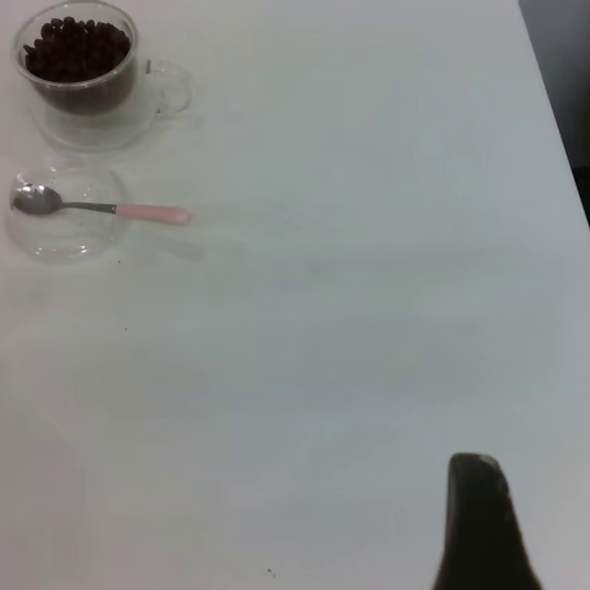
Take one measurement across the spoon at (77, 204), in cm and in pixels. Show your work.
Physical size ≈ 13.1 cm
Edges: (11, 196), (189, 218)
Size in the image = √((189 − 11)² + (218 − 196)²) = 179 px
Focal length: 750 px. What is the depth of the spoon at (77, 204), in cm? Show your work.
Distance from the camera = focal length × physical size / size in the image = 750 × 13.1 / 179 = 54.9 cm
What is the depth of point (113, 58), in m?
0.550
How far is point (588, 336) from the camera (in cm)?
51.7
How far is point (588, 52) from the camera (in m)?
0.997
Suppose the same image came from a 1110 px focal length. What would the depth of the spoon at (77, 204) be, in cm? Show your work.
Distance from the camera = focal length × physical size / size in the image = 1110 × 13.1 / 179 = 81.2 cm
